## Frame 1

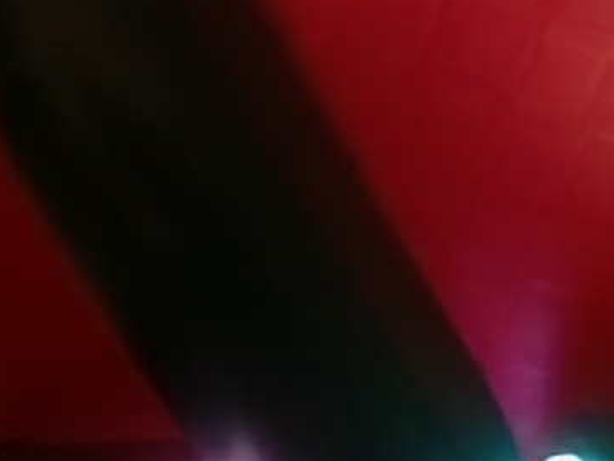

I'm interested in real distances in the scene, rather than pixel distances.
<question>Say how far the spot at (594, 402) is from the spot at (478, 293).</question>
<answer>approx. 0.020 m</answer>
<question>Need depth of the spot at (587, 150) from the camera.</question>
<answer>approx. 0.058 m</answer>
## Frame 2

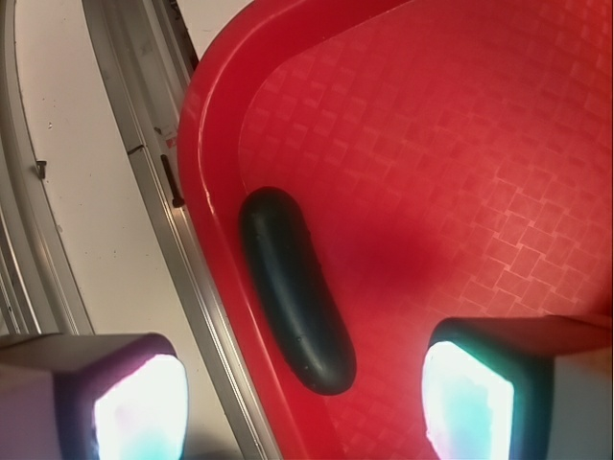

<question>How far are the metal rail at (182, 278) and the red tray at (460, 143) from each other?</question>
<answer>approx. 0.121 m</answer>
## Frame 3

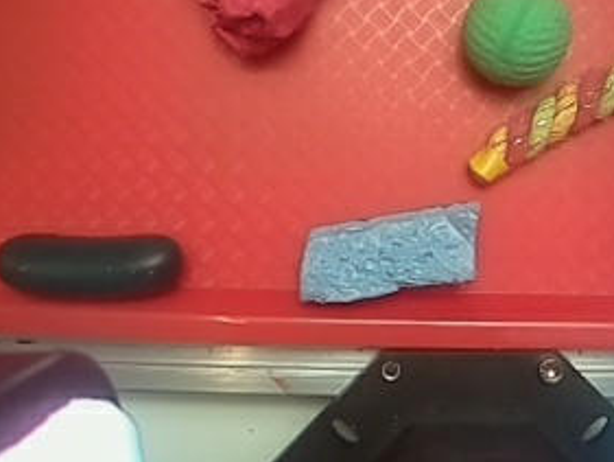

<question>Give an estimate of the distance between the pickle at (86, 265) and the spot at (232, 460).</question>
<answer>approx. 0.097 m</answer>
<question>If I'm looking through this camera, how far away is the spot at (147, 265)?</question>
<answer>approx. 0.276 m</answer>
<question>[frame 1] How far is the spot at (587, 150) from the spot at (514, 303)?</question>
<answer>approx. 0.019 m</answer>
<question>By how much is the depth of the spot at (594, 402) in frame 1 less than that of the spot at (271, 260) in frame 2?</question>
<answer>0.036 m</answer>
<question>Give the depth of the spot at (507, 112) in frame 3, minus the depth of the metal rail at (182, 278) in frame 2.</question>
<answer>0.143 m</answer>
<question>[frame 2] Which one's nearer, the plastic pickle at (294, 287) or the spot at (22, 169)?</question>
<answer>the plastic pickle at (294, 287)</answer>
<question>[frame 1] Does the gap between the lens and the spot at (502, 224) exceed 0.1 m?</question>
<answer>no</answer>
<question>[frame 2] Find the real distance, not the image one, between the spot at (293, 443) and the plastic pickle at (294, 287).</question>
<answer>approx. 0.062 m</answer>
